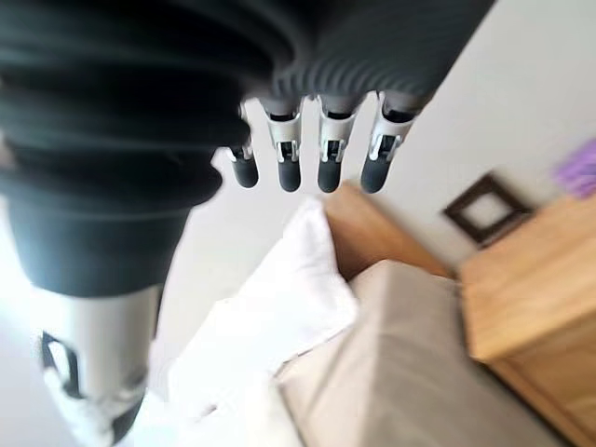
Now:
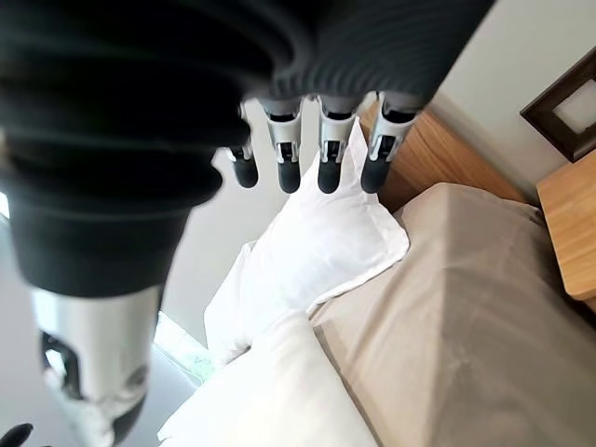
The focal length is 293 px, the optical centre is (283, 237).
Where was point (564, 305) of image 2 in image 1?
[478, 369]
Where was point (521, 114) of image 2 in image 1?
[444, 210]
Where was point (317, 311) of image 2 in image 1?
[282, 369]
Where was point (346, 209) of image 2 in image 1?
[311, 276]
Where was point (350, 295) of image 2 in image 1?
[310, 355]
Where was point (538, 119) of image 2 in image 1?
[456, 215]
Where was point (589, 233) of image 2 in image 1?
[491, 308]
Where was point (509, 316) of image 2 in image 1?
[429, 375]
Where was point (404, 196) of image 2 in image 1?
[356, 268]
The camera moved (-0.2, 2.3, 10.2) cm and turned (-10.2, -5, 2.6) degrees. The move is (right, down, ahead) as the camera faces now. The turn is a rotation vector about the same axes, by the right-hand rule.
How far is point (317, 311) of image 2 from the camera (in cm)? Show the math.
Match in image 1: (282, 369)
Lens distortion: small
Without the rotation = (282, 369) rotated by (10.2, 5, -2.6) degrees = (311, 310)
Shift in x = 311 - 317 = -6 px, too small to triangulate
Estimated depth ≈ 60.0 cm
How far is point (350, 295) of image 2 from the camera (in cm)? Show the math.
Match in image 1: (310, 355)
Lens distortion: small
Without the rotation = (310, 355) rotated by (10.2, 5, -2.6) degrees = (338, 297)
Shift in x = 338 - 350 = -12 px
Pixels from centre = 338 - 283 = 55 px
Depth = (focal length * move right - pixels from centre * move ahead) / shift = (293 * (-0.2) - 55 * 10.2) / (-12) = (-58.6 - 561) / (-12) = -619.6 / (-12) = 51.6 cm
